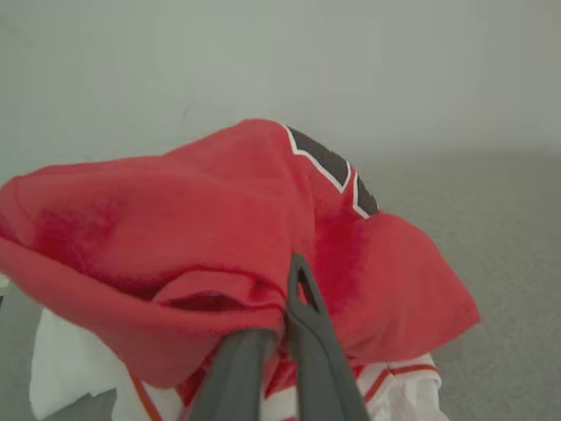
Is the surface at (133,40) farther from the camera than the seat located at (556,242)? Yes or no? yes
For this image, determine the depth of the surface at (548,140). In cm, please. 49.7 cm
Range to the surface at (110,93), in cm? 33.5 cm
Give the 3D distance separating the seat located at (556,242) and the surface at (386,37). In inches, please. 10.4 in
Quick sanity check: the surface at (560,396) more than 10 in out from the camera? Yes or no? no
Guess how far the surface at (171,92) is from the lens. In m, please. 0.349 m
